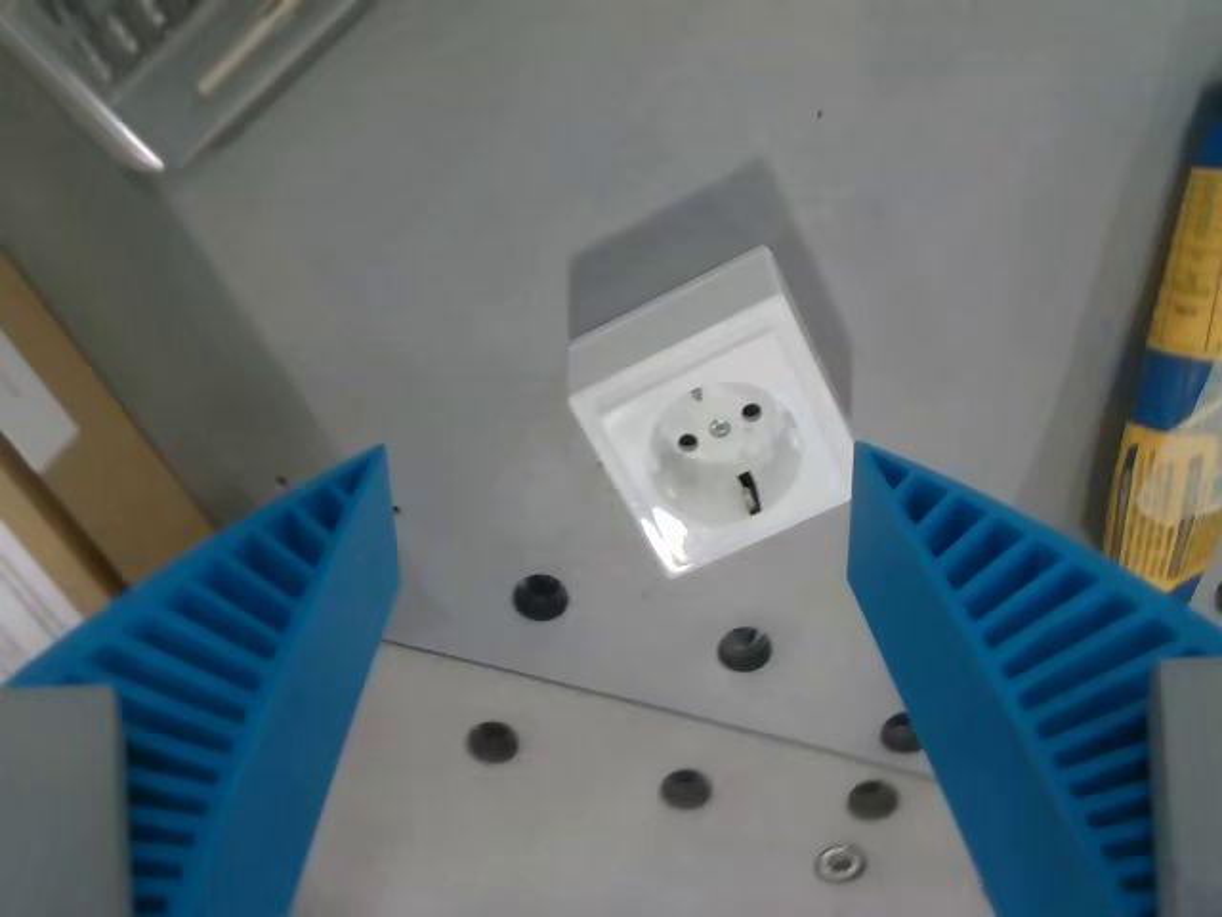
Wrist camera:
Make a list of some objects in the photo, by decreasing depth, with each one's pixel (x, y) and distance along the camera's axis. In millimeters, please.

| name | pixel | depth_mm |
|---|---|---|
| blue and yellow tube | [1163, 524] | 324 |
| cardboard box | [56, 411] | 316 |
| white power socket | [711, 409] | 308 |
| cardboard box | [52, 579] | 303 |

